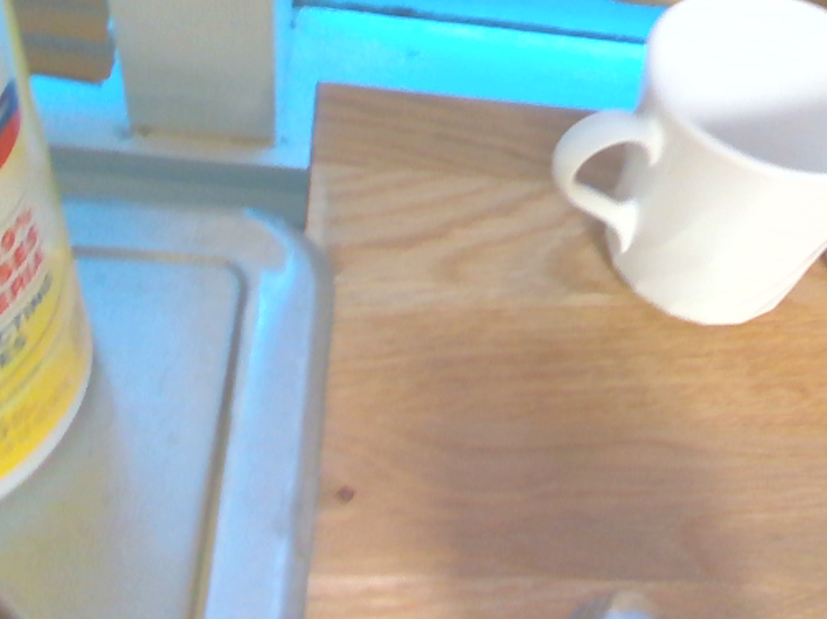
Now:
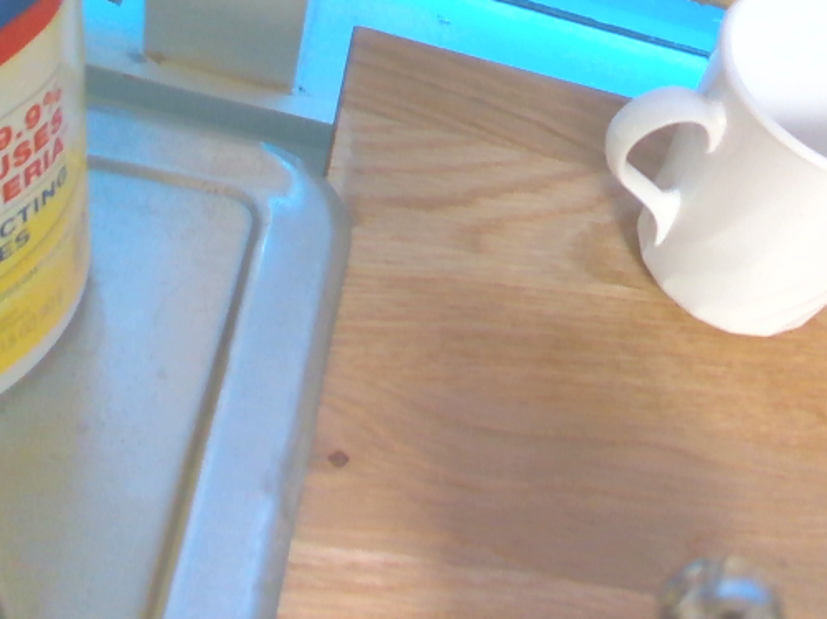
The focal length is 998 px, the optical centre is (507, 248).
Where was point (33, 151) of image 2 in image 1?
[14, 268]
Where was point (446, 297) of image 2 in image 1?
[431, 329]
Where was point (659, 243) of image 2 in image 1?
[625, 250]
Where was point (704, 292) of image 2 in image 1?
[673, 292]
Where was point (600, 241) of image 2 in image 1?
[573, 254]
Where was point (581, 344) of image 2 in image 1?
[564, 355]
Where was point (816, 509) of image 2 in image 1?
[805, 481]
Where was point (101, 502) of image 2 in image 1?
[130, 566]
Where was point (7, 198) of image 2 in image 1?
out of view
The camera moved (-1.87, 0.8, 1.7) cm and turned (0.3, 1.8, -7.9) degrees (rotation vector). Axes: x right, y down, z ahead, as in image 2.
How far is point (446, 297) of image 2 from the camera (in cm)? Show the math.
In image 1: (431, 329)
Lens distortion: small
Without the rotation = (431, 329) rotated by (-0.3, -1.8, 7.9) degrees = (389, 321)
Parallax in x = 389 - 446 = -57 px
Pixels from centre = 389 - 507 = -118 px
Depth = (focal length · move right - pixels from centre · move ahead) / parallax = (998 · (-1.87) - (-118) · 1.7) / (-57) = (-1866.26 - (-200.6)) / (-57) = -1665.66 / (-57) = 29.2 cm
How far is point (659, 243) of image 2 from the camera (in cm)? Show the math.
In image 1: (625, 250)
Lens distortion: small
Without the rotation = (625, 250) rotated by (-0.3, -1.8, 7.9) degrees = (592, 269)
Parallax in x = 592 - 659 = -67 px
Pixels from centre = 592 - 507 = 85 px
Depth = (focal length · move right - pixels from centre · move ahead) / parallax = (998 · (-1.87) - 85 · 1.7) / (-67) = (-1866.26 - 144.5) / (-67) = -2010.76 / (-67) = 30.0 cm
